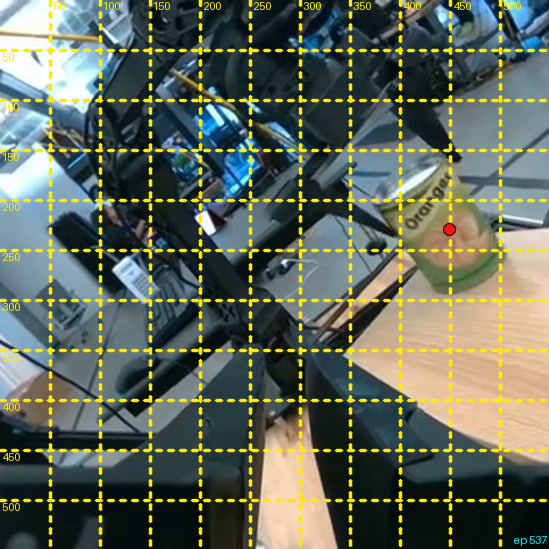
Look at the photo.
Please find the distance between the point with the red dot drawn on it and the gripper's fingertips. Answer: 33.9 centimetres
